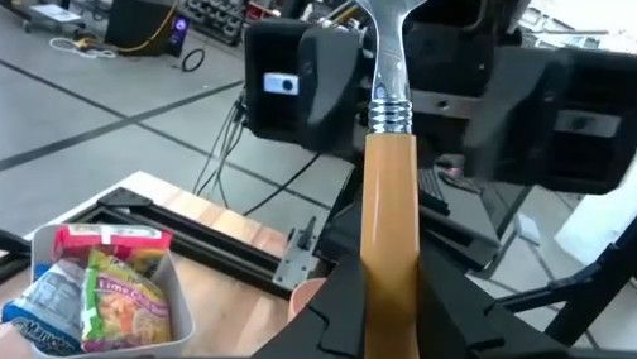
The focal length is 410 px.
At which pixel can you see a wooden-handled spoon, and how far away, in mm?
[389,207], 97 mm

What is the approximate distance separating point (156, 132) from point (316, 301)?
3236 millimetres

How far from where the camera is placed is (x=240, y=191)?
8.925 ft

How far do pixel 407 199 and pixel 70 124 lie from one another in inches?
120.71

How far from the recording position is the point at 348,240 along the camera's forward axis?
1.940 feet

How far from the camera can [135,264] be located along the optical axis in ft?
1.51

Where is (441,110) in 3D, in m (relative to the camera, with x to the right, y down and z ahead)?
(0.059, -0.033, 0.193)

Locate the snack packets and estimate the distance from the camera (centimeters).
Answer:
(97,302), 38.6 centimeters

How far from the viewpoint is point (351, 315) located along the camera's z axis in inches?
2.75

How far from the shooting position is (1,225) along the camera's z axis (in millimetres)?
1760

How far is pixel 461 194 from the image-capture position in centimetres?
129.8

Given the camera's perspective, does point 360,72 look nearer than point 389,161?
No

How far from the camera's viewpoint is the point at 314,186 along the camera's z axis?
318.3cm

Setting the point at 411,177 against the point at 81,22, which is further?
the point at 81,22

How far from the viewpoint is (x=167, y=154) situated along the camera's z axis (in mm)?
2814

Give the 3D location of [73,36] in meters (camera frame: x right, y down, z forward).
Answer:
(-2.327, -1.366, 4.114)

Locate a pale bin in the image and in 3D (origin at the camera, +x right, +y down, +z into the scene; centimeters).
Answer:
(178, 328), at (-15.1, 16.2, 44.8)

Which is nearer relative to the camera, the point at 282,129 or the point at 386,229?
the point at 386,229

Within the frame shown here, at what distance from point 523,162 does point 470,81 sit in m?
0.05

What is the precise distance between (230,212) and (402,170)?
2.382 ft
